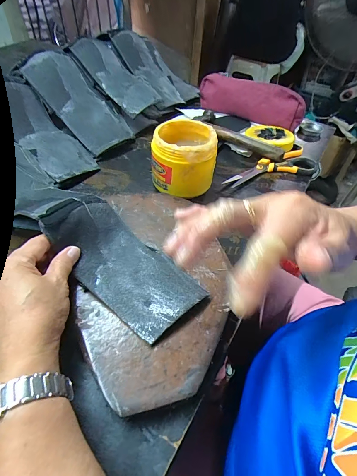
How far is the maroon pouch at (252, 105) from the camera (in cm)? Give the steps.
Endpoints: (199, 88), (305, 112)
True span: about 23.2 cm
Apparent span = sqrt((305 - 199)^2 + (112 - 88)^2) = 109 px
Focal length: about 280 px
Distance from the camera = focal length * true span / apparent span = 280 * 23.2 / 109 = 59.6 cm
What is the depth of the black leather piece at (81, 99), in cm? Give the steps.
Endpoints: (35, 54), (114, 146)
True span: about 21.2 cm
Apparent span = sqrt((114 - 35)^2 + (146 - 54)^2) = 121 px
Distance from the camera = focal length * true span / apparent span = 280 * 21.2 / 121 = 49.1 cm
